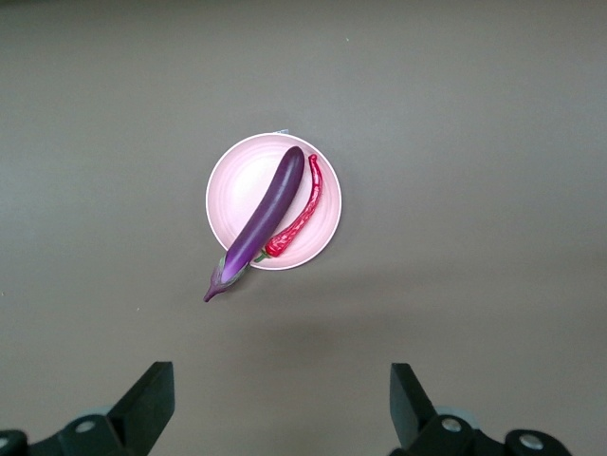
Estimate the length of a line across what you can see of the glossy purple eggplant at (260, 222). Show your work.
Actual size ≈ 23.3 cm
Endpoints: (218, 293), (303, 154)
Size in pixels = sqrt((303 - 218)^2 + (293 - 154)^2) = 163 px
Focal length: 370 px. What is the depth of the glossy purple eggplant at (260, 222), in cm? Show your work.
Distance = focal length * actual size / size in pixels = 370 * 23.3 / 163 = 52.9 cm
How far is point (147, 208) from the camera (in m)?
0.566
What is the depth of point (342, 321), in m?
0.566
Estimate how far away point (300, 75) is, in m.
0.540
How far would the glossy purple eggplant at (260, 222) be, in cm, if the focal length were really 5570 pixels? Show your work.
Distance = focal length * actual size / size in pixels = 5570 * 23.3 / 163 = 796.2 cm
